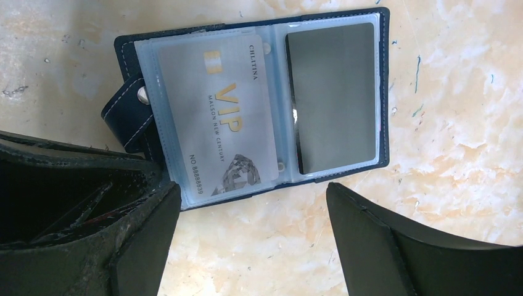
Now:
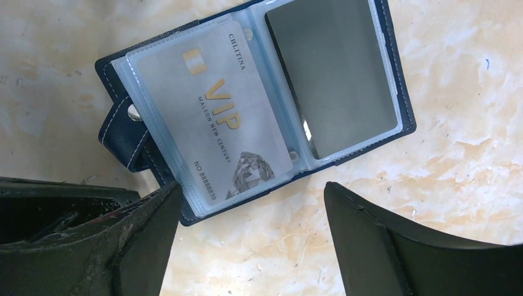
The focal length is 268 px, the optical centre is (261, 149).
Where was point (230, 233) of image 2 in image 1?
[258, 211]
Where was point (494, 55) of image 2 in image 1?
[498, 72]
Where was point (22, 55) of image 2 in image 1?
[89, 17]
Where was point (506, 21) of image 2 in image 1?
[511, 44]
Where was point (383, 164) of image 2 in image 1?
[398, 158]
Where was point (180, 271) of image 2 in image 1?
[207, 244]
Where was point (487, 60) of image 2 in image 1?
[492, 75]
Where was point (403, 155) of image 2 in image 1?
[415, 151]
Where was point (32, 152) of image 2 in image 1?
[81, 115]
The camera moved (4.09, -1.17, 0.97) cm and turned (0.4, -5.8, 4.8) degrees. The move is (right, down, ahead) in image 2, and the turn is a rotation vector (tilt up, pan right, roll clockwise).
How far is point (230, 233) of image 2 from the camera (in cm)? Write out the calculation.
Same point in image 1: (258, 211)
Lens distortion: small
With the camera's turn undone = (258, 211) rotated by (-0.4, 5.8, -4.8) degrees = (291, 212)
Shift in x = 291 − 230 = 61 px
Pixels from centre = 291 − 261 = 30 px
Depth = (focal length × move right − pixels from centre × move ahead) / shift = (268 × 4.09 − 30 × 0.97) / 61 = (1096.12 − 29.1) / 61 = 1067.02 / 61 = 17.5 cm
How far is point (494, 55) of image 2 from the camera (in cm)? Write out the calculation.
Same point in image 1: (498, 72)
Lens distortion: small
With the camera's turn undone = (498, 72) rotated by (-0.4, 5.8, -4.8) degrees = (542, 44)
Shift in x = 542 − 494 = 48 px
Pixels from centre = 542 − 261 = 281 px
Depth = (focal length × move right − pixels from centre × move ahead) / shift = (268 × 4.09 − 281 × 0.97) / 48 = (1096.12 − 272.57) / 48 = 823.55 / 48 = 17.2 cm
